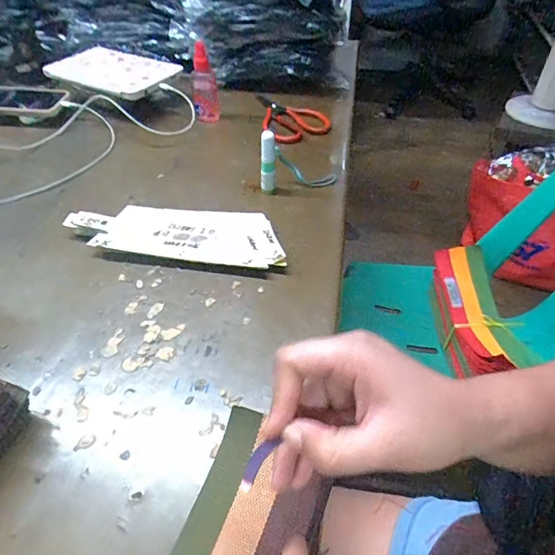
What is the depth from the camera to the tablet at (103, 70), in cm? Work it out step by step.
Opposite edges: (42, 71), (182, 67)
Actual span parallel to the image plane ≈ 23.8 cm
Span in pixels = √((182 − 42)² + (71 − 67)²) = 140 px
Focal length ≈ 420 px
Depth = focal length × actual span ÷ span in pixels = 420 × 23.8 ÷ 140 = 71.4 cm
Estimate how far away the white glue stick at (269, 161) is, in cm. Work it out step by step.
Opposite edges: (268, 129), (268, 194)
Actual span parallel to the image plane ≈ 8.3 cm
Span in pixels = 194 − 129 = 65 px
Depth = focal length × actual span ÷ span in pixels = 420 × 8.3 ÷ 65 = 53.6 cm
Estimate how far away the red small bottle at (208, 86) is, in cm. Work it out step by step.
Opposite edges: (198, 39), (209, 122)
Actual span parallel to the image plane ≈ 13.3 cm
Span in pixels = √((209 − 198)² + (122 − 39)²) = 84 px
Depth = focal length × actual span ÷ span in pixels = 420 × 13.3 ÷ 84 = 66.5 cm
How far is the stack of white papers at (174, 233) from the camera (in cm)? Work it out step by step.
Opposite edges: (62, 225), (277, 239)
Actual span parallel to the image plane ≈ 25.4 cm
Span in pixels = √((277 − 62)² + (239 − 225)²) = 215 px
Depth = focal length × actual span ÷ span in pixels = 420 × 25.4 ÷ 215 = 49.6 cm
